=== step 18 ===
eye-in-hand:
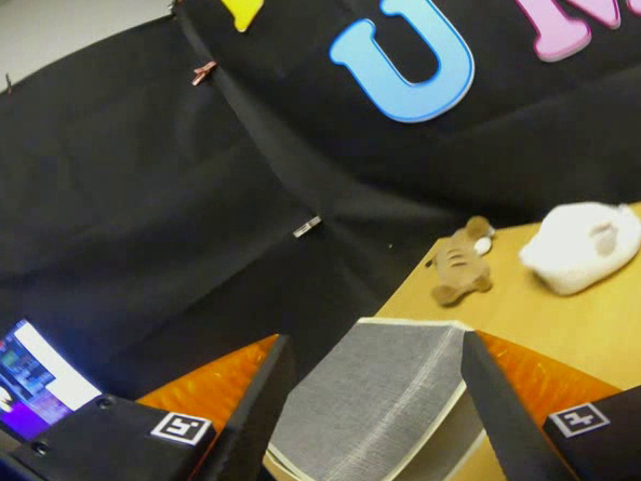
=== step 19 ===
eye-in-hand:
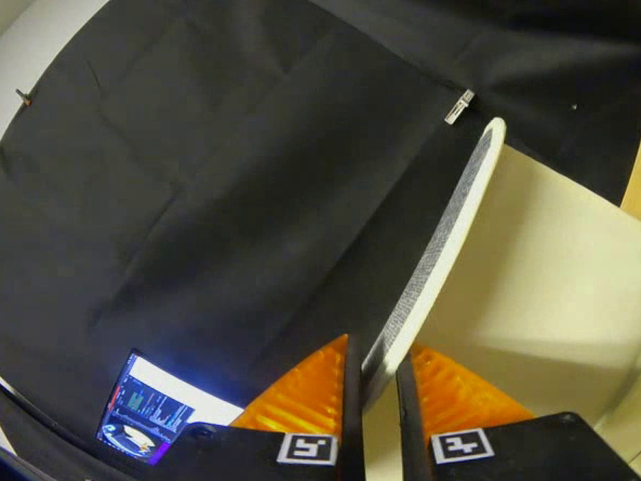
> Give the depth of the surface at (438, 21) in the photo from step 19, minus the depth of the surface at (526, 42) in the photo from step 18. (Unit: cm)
16.7
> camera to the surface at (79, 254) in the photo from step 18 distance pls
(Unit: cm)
90.8
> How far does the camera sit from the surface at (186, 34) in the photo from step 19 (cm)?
76.3
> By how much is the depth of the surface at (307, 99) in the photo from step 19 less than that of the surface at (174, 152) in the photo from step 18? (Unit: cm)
32.7
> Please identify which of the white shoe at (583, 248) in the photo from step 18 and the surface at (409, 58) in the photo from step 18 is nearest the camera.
white shoe at (583, 248) in the photo from step 18
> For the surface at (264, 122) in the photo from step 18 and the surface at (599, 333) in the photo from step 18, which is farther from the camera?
surface at (264, 122) in the photo from step 18
